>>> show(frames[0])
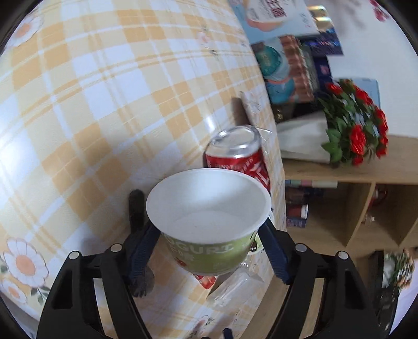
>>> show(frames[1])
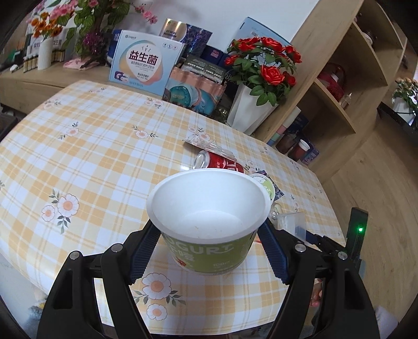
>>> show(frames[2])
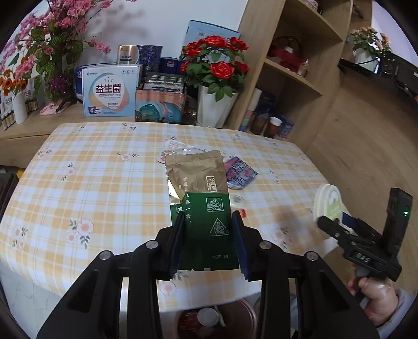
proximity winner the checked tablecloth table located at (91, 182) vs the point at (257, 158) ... the checked tablecloth table located at (91, 182)
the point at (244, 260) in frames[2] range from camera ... 2.8 inches
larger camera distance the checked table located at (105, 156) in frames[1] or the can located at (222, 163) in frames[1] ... the can
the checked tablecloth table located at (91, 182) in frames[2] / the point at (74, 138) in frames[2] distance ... 9.8 inches
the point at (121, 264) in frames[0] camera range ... 2.6 inches
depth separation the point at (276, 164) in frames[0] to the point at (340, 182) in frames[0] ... 10.4 inches
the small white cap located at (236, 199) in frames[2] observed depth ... 14.9 inches
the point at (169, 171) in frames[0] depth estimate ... 5.6 inches
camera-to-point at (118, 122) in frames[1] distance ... 13.0 inches
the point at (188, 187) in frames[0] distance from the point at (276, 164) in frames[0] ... 14.2 inches
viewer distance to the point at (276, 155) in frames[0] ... 17.1 inches
